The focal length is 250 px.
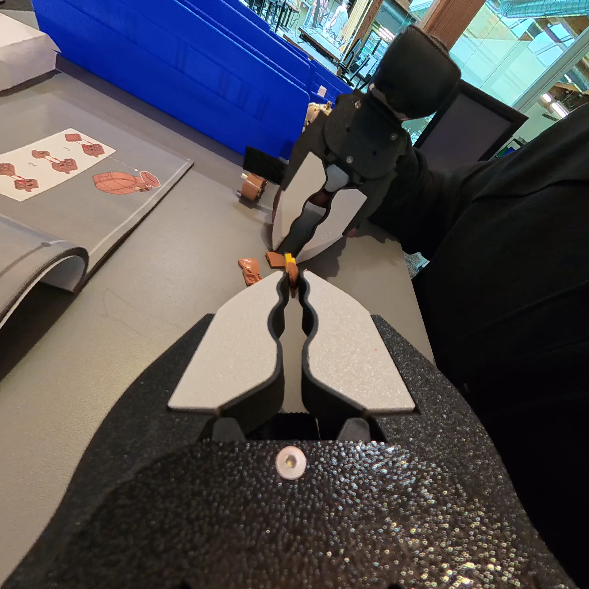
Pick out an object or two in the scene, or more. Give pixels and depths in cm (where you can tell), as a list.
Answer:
- small brown-and-yellow brick assembly (291, 271)
- open instruction booklet (79, 178): 18.6 cm

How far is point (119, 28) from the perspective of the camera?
0.24m

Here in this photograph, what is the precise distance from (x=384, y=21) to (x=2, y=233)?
254.48 inches

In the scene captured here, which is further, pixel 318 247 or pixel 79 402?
pixel 318 247

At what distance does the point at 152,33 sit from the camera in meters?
0.24

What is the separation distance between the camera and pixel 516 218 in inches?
10.48

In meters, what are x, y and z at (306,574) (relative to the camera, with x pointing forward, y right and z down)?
(0.037, 0.002, 0.042)

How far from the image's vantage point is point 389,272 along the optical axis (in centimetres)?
34.9

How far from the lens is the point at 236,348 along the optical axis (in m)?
0.08

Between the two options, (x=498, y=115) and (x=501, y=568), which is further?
(x=498, y=115)

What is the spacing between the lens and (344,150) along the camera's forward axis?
21.6 cm

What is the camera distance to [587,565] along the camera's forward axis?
15.9 cm

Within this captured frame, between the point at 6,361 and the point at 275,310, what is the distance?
127 mm

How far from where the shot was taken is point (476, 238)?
300 millimetres

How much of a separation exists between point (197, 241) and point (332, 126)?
0.15 meters

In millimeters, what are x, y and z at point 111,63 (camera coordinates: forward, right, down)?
(267, -198, -250)

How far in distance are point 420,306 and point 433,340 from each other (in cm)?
5.8

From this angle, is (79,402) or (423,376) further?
(79,402)
